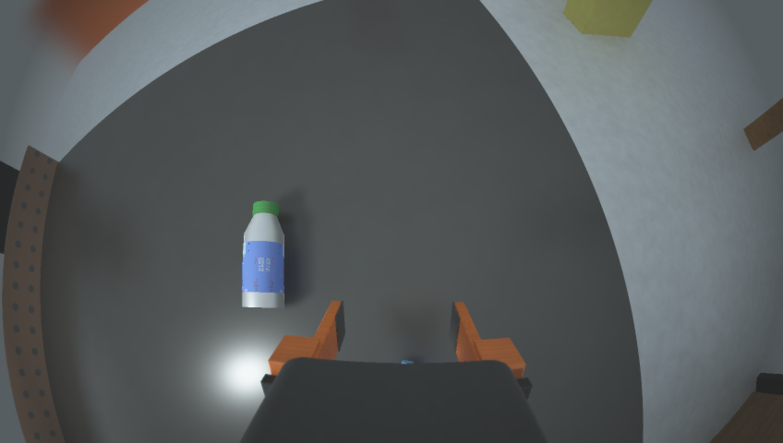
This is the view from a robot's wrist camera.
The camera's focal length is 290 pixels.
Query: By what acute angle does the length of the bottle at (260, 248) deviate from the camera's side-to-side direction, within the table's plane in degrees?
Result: 87
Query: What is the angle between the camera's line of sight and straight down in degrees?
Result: 16
